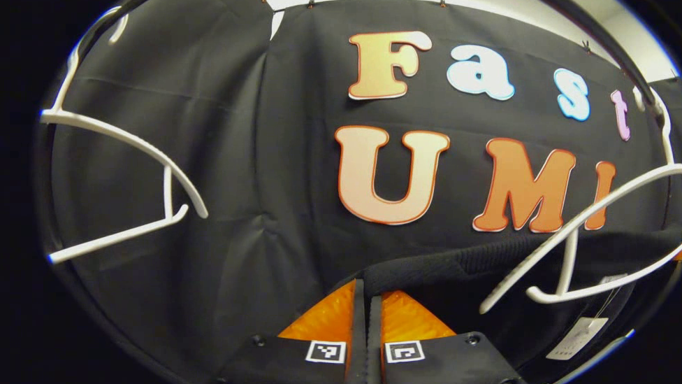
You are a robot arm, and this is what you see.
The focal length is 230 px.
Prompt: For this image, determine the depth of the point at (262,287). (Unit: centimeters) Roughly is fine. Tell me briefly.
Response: Roughly 73 centimeters.

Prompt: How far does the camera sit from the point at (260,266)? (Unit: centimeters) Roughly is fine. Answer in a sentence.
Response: I'd estimate 73 centimeters.

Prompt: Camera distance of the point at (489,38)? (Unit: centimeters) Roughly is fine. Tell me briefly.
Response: Depth: 50 centimeters.

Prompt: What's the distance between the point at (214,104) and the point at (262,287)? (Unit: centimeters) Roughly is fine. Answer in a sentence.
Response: My estimate is 71 centimeters.

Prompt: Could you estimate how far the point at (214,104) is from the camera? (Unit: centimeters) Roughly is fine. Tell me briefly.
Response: Looks like 52 centimeters.

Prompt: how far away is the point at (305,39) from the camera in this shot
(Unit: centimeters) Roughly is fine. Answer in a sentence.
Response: I'd say 68 centimeters.

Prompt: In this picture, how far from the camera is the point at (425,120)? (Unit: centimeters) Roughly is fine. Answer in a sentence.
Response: It's about 60 centimeters away.

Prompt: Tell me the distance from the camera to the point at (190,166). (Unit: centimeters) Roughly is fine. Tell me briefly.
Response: Maybe 49 centimeters.

